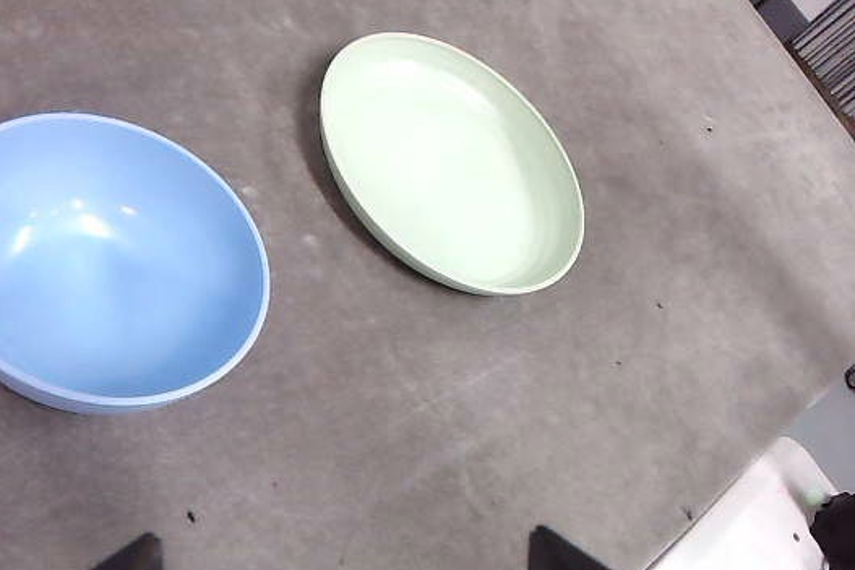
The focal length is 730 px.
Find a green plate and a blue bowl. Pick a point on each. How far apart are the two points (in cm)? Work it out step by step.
Green plate: pixel (450, 159), depth ~ 50.3 cm
Blue bowl: pixel (93, 260), depth ~ 34.0 cm
Gap across the image ~ 20.9 cm
Depth gap = 50.3 - 34.0 = 16.3 cm
Total distance = sqrt(gap across the image**2 + depth gap**2) = sqrt(20.9**2 + 16.3**2) = 26.5 cm
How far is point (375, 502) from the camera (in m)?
0.370
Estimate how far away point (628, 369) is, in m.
0.503
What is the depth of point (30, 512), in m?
0.297
